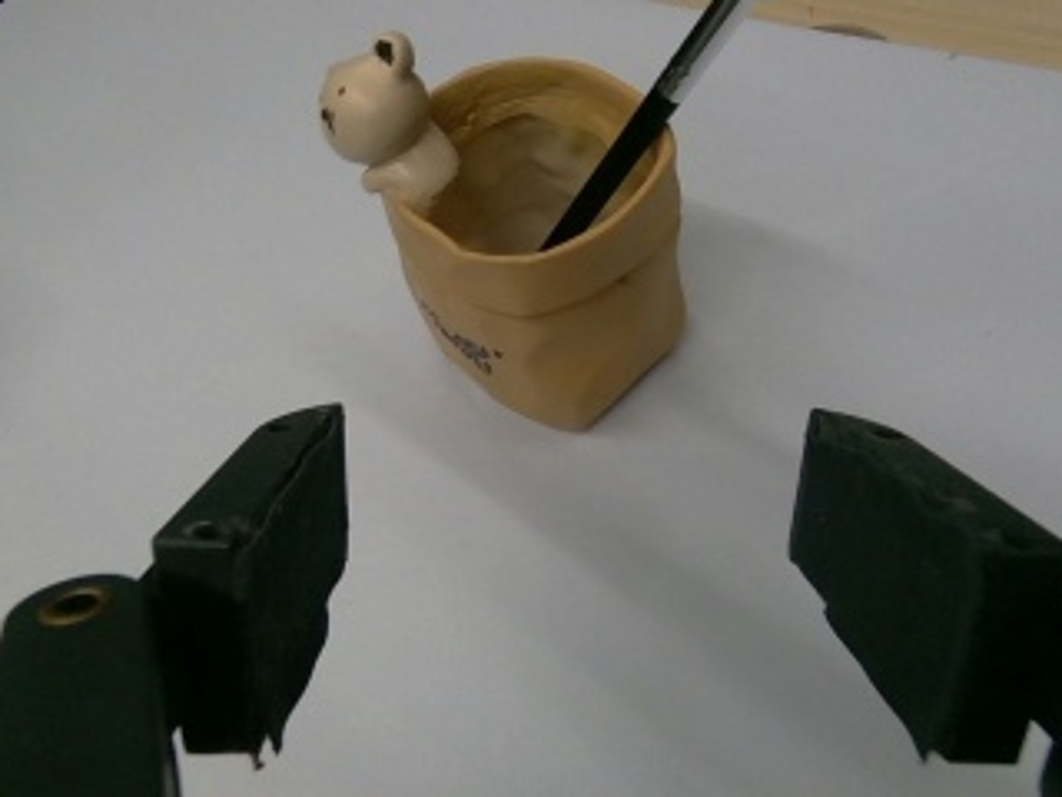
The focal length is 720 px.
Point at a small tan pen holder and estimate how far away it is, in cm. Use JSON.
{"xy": [555, 323], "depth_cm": 17.5}
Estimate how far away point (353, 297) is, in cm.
27.0
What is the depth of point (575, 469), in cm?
21.0
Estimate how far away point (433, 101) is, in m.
0.193
